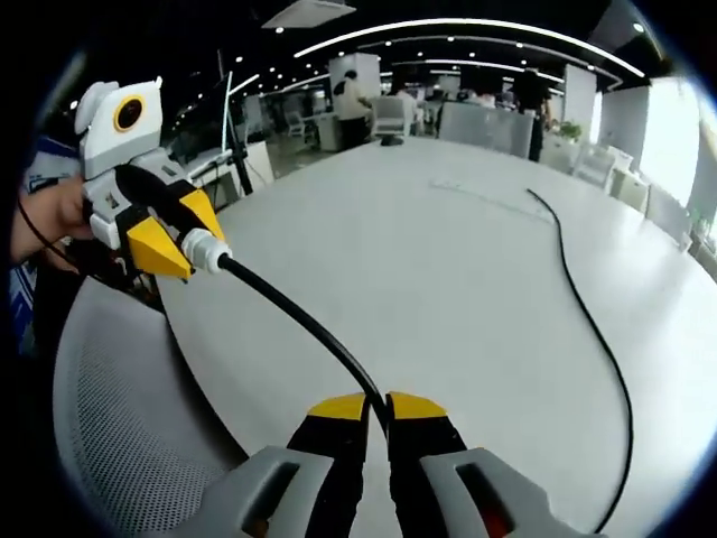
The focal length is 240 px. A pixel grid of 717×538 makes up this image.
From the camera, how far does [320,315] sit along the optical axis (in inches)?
10.37

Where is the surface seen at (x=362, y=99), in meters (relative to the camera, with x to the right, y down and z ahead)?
(-0.098, -2.588, 2.696)

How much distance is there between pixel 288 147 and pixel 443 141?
4412mm

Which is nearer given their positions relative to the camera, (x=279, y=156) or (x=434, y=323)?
(x=434, y=323)

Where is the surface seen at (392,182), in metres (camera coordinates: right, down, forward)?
(0.058, -0.238, 0.548)

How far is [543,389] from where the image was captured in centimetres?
16.5

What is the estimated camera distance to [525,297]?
25.2 centimetres

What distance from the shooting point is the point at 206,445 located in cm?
14.8

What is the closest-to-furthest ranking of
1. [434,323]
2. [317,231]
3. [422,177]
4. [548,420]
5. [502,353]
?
[548,420] → [502,353] → [434,323] → [317,231] → [422,177]

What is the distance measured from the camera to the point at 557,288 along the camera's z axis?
25.4 cm

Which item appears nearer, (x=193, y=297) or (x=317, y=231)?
(x=193, y=297)

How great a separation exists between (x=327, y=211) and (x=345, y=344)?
30.4cm

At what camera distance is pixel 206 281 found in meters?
0.327

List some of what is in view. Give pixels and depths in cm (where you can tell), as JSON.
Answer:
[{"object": "cable", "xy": [297, 314]}, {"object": "gland", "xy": [204, 252], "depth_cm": 9.9}]

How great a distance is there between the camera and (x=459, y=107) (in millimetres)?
878

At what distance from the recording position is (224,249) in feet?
0.336

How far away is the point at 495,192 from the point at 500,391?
48.1 cm

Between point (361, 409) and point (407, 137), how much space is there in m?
1.250
